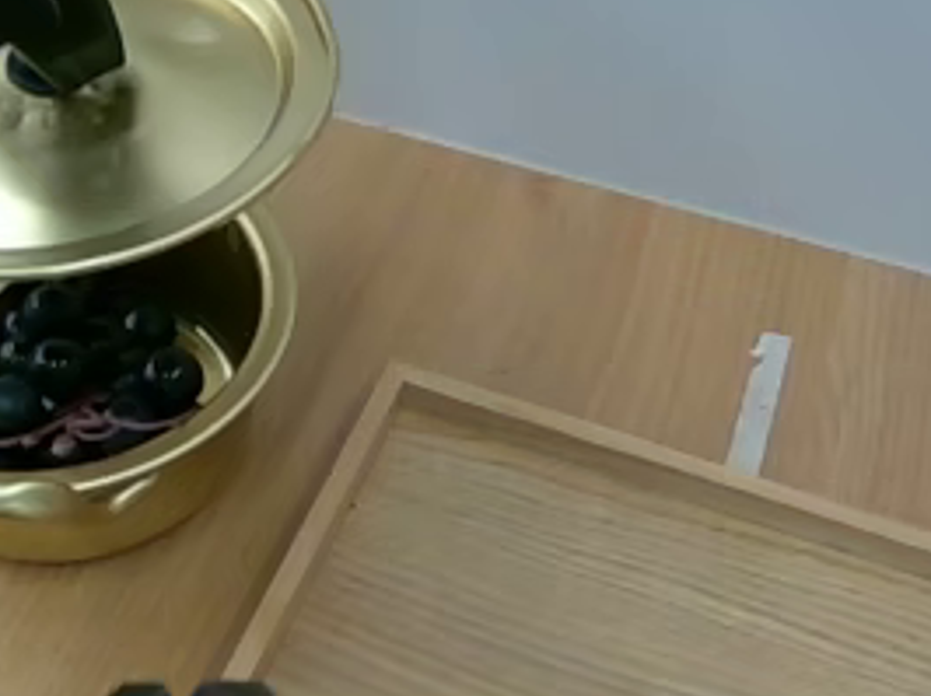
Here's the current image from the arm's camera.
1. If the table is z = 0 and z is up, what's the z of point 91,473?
0.072 m
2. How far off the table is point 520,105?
0.031 m
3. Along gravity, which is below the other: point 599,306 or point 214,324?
point 599,306
